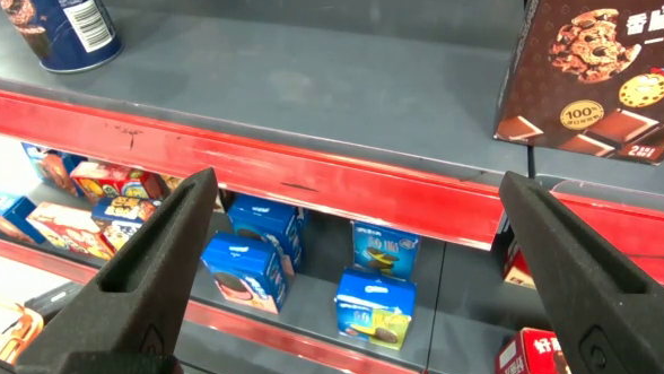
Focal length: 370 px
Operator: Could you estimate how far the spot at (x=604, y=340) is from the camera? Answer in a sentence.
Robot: Along the camera's viewing axis, the spot at (x=604, y=340) is 7.3 cm out.
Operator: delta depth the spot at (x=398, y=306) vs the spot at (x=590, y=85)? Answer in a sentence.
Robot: Compared with the spot at (x=590, y=85), the spot at (x=398, y=306) is farther from the lens by 26.4 cm.
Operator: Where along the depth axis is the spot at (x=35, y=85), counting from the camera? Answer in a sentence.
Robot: The camera sees the spot at (x=35, y=85) at a depth of 29.8 cm.
